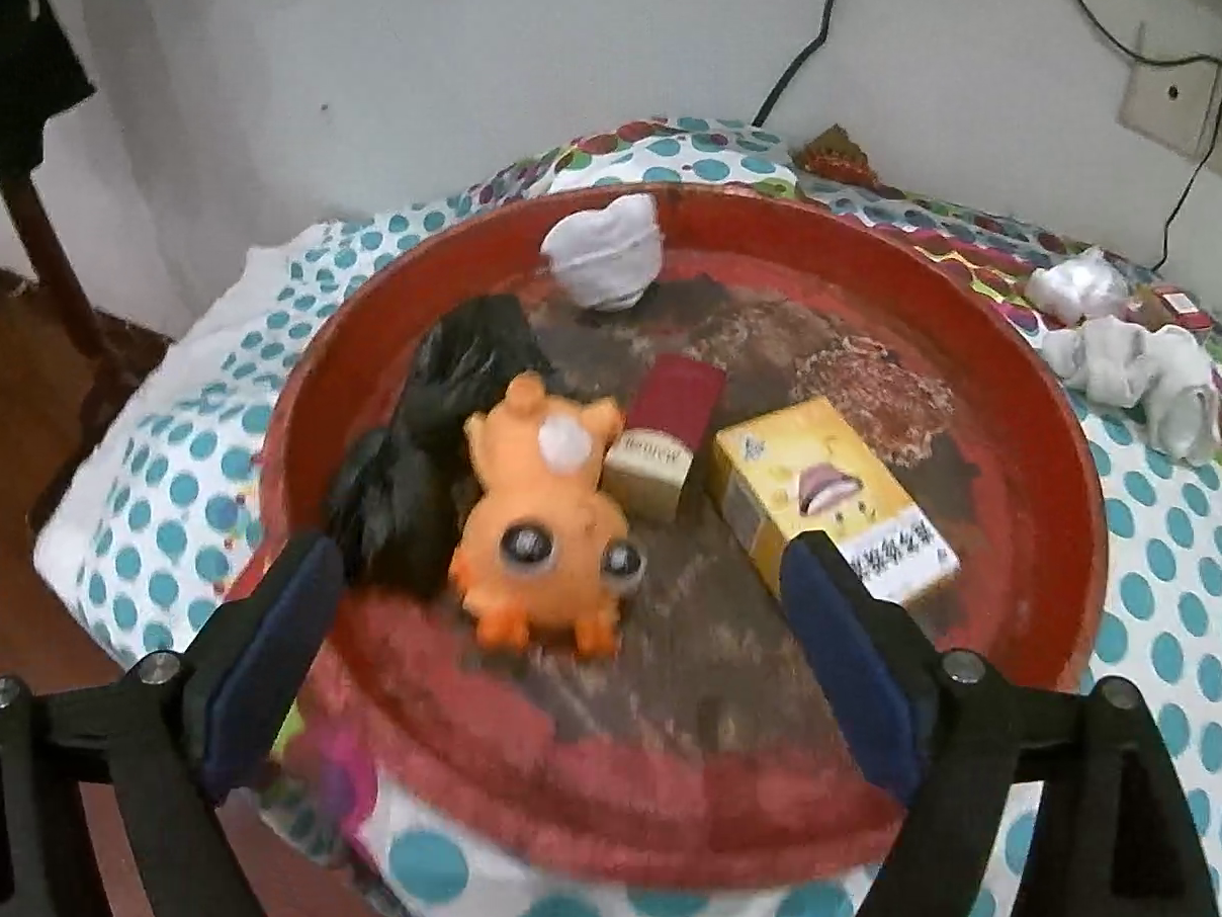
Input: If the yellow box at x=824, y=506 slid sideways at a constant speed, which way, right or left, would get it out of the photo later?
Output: left
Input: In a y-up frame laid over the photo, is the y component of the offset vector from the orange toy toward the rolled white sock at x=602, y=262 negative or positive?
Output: positive
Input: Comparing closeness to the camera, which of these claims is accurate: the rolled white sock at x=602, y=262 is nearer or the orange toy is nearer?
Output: the orange toy is nearer
